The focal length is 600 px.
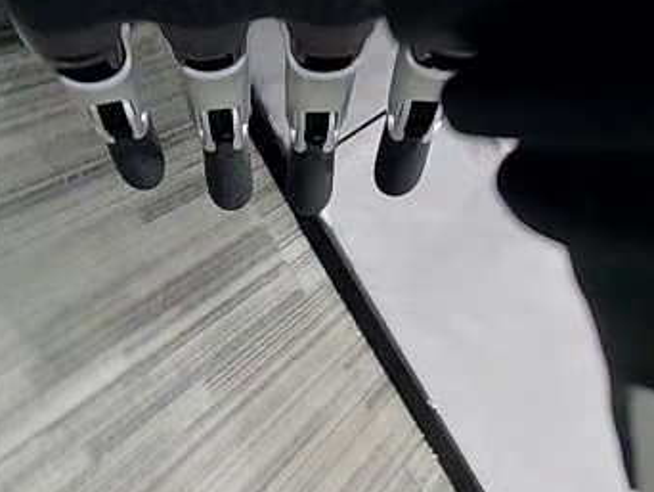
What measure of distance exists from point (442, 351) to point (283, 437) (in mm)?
276

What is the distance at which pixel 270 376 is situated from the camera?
2.711 ft

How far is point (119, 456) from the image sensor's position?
0.647 m

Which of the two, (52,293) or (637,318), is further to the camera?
(52,293)

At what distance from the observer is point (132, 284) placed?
712 millimetres

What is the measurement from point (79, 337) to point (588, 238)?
663mm

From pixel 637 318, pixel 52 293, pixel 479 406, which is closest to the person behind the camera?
pixel 637 318

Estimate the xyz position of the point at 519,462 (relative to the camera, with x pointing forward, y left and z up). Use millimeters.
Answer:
(901, -286, -325)

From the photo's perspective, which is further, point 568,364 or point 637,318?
point 568,364

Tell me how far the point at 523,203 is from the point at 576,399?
0.826 m

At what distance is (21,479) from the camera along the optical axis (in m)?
0.572

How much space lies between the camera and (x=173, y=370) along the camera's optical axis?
2.363 feet

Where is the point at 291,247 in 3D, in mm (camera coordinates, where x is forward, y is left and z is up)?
(915, 55, -4)

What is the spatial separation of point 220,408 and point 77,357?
0.201 m

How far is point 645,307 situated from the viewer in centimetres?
7.5

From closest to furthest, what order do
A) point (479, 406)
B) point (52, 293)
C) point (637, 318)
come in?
point (637, 318) → point (52, 293) → point (479, 406)

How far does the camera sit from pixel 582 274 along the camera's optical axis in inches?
3.12

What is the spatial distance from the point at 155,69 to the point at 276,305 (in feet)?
1.188

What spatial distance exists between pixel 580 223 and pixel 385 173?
0.355ft

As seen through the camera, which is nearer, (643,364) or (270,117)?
(643,364)

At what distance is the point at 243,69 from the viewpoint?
15.5 centimetres

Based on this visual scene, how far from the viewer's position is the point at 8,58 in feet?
2.230

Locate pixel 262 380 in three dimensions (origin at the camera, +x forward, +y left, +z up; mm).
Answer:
(814, 89, -186)
